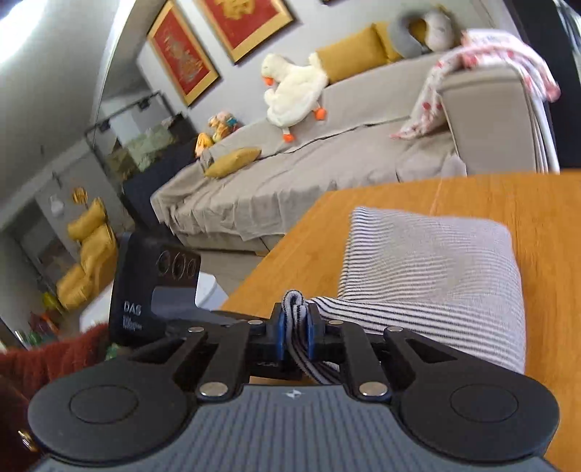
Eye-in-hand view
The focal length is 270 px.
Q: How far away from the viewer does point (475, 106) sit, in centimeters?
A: About 46.9 cm.
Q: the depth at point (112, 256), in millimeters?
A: About 2062 mm.
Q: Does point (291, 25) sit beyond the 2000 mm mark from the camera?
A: No.
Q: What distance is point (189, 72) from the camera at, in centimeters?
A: About 200.7 cm.
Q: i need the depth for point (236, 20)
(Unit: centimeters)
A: About 140.7 cm.
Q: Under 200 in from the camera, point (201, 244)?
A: Yes.
